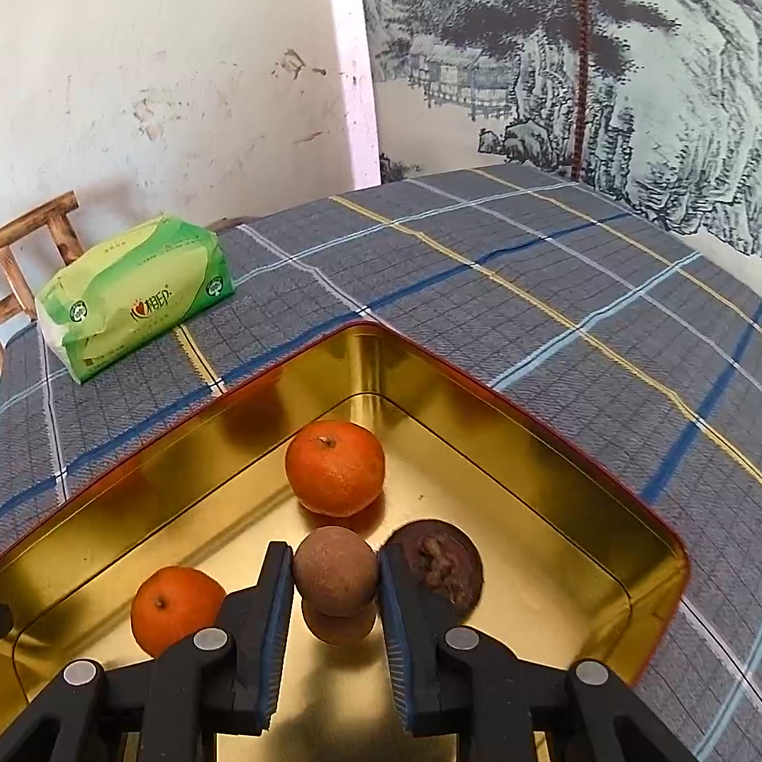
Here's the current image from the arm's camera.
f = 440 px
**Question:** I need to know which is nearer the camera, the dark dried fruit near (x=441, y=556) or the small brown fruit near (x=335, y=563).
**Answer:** the small brown fruit

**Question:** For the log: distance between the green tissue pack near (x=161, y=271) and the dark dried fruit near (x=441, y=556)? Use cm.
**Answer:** 24.7 cm

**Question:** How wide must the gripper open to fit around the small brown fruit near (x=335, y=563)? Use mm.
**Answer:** 24 mm

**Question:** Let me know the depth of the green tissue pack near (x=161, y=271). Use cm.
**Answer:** 26.1 cm

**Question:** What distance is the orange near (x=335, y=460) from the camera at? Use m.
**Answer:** 0.168 m

